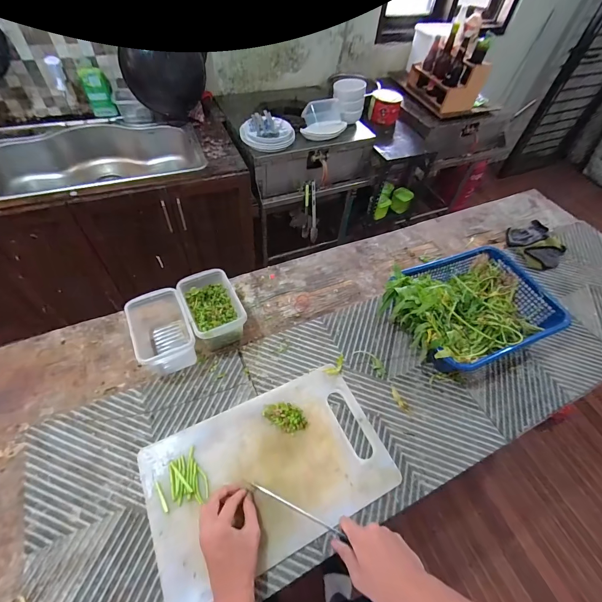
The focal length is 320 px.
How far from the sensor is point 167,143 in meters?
1.640

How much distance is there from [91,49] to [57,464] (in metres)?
1.522

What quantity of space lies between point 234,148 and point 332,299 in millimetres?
919

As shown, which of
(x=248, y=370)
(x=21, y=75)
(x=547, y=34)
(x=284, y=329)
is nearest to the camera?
(x=248, y=370)

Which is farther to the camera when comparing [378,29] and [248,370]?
[378,29]

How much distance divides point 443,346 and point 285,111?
4.652 ft

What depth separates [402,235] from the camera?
95.1cm

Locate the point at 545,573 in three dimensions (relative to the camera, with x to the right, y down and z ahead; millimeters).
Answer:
(980, 1092, 1291)

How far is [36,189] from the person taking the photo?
1.356 meters

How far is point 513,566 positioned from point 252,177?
1910mm

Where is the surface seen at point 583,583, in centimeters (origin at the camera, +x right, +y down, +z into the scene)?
(113.3, 113.3, 129.5)

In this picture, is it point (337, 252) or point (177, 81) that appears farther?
point (177, 81)

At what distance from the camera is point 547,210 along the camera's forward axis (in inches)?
40.85

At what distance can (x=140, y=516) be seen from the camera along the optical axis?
0.510 m

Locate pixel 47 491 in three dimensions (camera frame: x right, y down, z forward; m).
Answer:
(-0.410, 0.309, 0.522)

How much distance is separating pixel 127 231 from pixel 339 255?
3.013 feet

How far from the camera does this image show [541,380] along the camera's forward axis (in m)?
0.709

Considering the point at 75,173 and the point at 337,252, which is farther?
the point at 75,173

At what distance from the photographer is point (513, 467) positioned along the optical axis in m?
1.502

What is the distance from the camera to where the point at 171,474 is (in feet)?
1.769

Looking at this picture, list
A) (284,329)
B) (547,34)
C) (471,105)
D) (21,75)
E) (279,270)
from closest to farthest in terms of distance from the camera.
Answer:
1. (284,329)
2. (279,270)
3. (21,75)
4. (471,105)
5. (547,34)

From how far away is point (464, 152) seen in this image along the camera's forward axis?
173.0 cm

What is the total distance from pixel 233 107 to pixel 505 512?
7.355 ft
